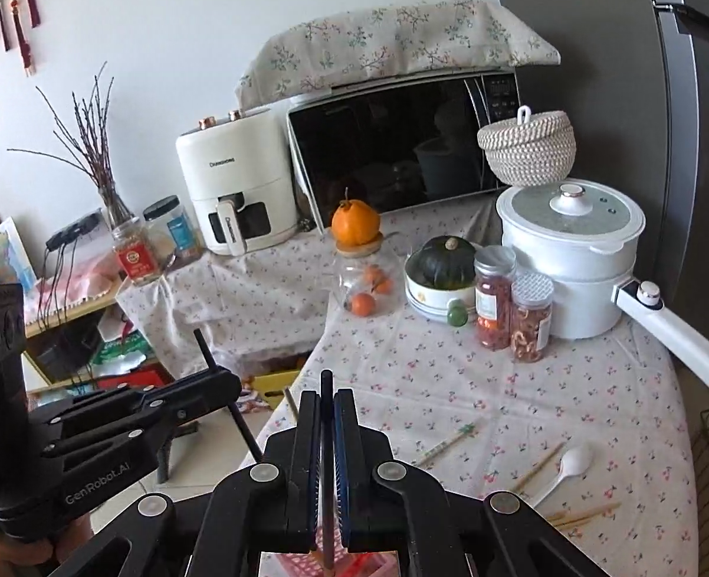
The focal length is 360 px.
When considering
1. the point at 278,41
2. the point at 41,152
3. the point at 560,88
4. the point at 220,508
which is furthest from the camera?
the point at 41,152

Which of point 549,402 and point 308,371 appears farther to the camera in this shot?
point 308,371

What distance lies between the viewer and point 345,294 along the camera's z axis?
2.113 ft

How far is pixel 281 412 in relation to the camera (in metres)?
0.505

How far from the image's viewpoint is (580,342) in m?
0.474

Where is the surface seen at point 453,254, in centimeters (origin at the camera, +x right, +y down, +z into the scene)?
(15.8, -5.5, 56.1)

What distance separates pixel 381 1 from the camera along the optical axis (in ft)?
2.394

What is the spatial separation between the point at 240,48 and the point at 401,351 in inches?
32.41

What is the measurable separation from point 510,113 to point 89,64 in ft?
3.485

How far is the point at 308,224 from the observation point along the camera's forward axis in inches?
31.41

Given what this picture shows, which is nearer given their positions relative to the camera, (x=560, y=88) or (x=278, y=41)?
(x=278, y=41)

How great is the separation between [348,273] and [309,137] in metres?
0.251

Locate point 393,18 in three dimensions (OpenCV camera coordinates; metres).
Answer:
(0.074, -0.455, 0.486)

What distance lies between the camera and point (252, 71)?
0.492 m

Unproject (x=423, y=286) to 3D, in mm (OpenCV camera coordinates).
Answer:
(106, -4, 556)

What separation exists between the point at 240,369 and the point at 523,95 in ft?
3.115

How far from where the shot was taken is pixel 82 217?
89.9 cm

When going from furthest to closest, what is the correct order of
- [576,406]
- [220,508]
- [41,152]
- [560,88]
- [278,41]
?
[41,152] → [560,88] → [278,41] → [576,406] → [220,508]

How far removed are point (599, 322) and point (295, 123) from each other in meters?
0.585

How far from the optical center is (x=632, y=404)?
36.0 centimetres

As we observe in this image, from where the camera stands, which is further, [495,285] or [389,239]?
[389,239]

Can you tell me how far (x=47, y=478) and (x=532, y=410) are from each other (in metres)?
0.480

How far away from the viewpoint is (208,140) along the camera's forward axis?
0.634 metres
